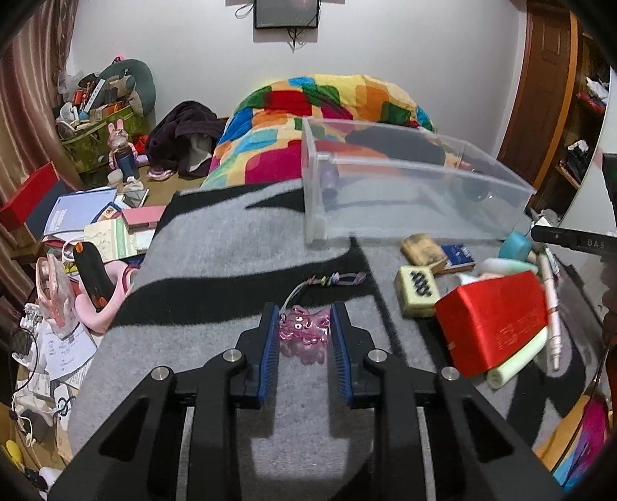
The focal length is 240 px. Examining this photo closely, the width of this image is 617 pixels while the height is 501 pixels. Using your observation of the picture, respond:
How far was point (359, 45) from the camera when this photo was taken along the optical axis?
1180mm

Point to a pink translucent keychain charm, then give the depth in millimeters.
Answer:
[304,334], 126 millimeters

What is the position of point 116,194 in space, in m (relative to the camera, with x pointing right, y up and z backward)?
(-0.585, 0.168, -0.552)

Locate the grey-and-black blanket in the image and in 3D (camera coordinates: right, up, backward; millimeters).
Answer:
(227, 270), at (-59, -15, -171)

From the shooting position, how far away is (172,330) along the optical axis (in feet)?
0.42

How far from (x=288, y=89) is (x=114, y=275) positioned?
77.4 cm

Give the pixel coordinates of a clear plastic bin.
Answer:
[408, 191]

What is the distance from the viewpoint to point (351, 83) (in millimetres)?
738

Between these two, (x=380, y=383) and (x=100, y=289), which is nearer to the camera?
(x=380, y=383)

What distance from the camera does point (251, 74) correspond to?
127.9 cm

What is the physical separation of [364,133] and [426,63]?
5.853ft

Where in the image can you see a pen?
(550, 306)

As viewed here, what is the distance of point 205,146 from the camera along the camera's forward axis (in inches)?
30.43

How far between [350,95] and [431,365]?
0.90 m

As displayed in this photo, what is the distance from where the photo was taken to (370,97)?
0.75 metres

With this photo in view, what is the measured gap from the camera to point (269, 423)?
96 millimetres

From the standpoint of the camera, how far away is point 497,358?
0.10 m

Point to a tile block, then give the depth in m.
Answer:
[416,285], 0.150 m

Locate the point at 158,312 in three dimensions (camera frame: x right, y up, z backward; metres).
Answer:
(-0.100, -0.042, -0.136)

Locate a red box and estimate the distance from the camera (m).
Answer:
(495,321), 0.110 m

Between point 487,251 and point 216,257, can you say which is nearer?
point 216,257

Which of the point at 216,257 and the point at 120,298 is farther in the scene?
the point at 120,298

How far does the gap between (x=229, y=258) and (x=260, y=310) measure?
55 mm
